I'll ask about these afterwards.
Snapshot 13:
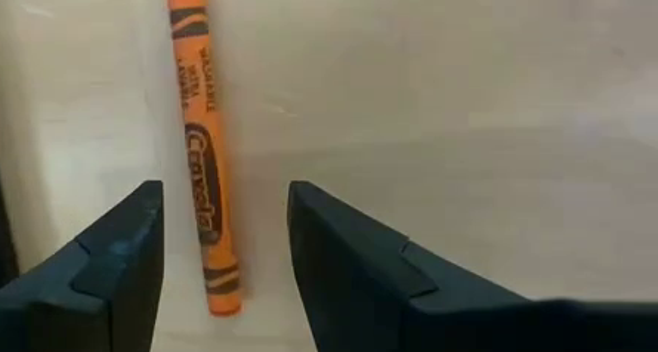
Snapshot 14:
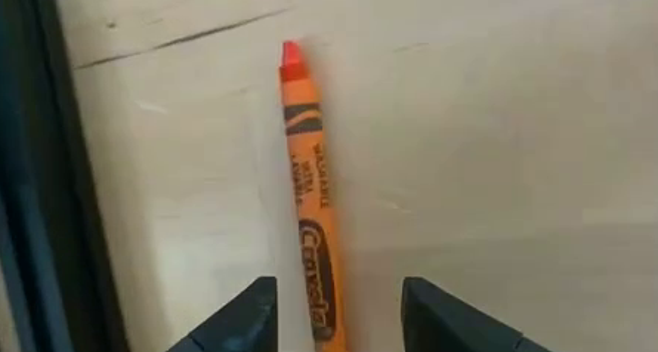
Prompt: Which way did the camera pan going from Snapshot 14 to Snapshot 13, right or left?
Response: Right

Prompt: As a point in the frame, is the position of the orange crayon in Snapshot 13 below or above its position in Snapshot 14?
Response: Above

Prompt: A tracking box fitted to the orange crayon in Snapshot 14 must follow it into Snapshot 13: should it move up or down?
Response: Up

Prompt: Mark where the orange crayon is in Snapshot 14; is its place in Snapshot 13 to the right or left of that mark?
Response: Left

